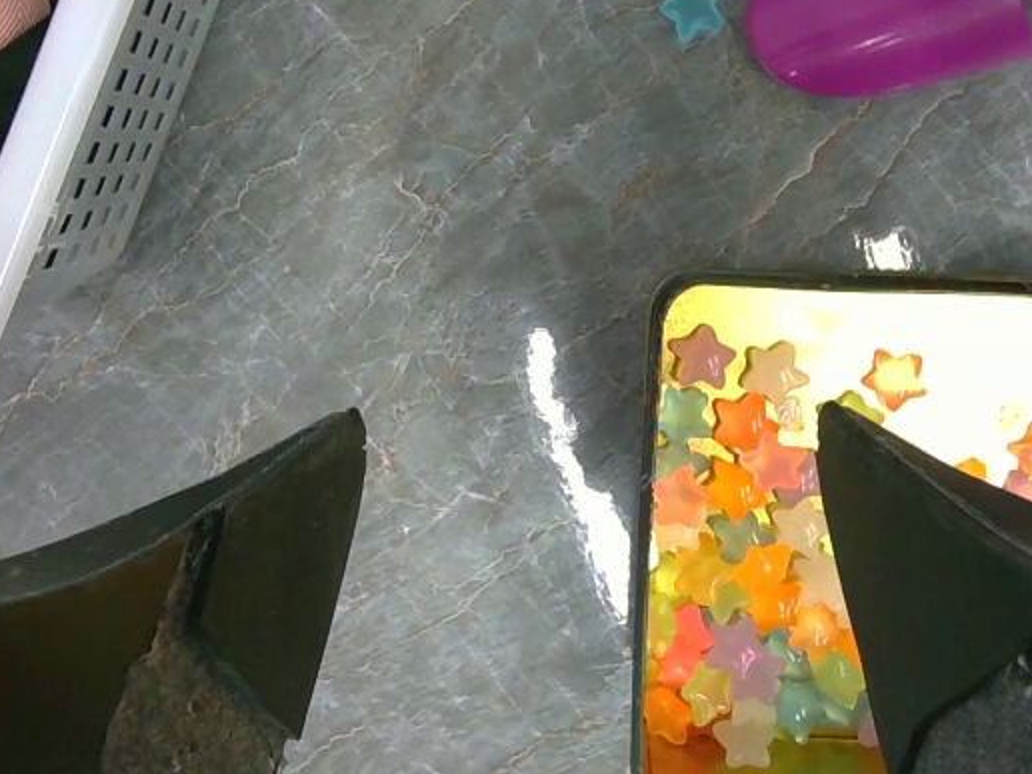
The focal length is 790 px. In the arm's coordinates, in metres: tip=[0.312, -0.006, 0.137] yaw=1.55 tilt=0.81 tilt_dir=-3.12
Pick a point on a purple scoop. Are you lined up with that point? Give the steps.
Purple scoop: at (899, 1)
Spot straight below the gripper: (610, 355)
Gap right in the picture ~ 0.088 m
Gap up in the picture ~ 0.109 m
Picture right, in the arm's axes = (cos(yaw), sin(yaw)) = (cos(1.55), sin(1.55)) = (0.021, 1.000)
Picture up, in the arm's axes = (-sin(yaw), cos(yaw)) = (-1.000, 0.021)
Move = gap right * picture right + gap up * picture up = 0.088 * (0.021, 1.000) + 0.109 * (-1.000, 0.021) = (-0.107, 0.090) m
Goal = tip + move = (0.312, -0.006) + (-0.107, 0.090) = (0.205, 0.084) m
Distance to move = sqrt((-0.107)**2 + 0.090**2) = 0.140 m
Lined up (within 0.02 m)? 0.140 >= 0.02, so no
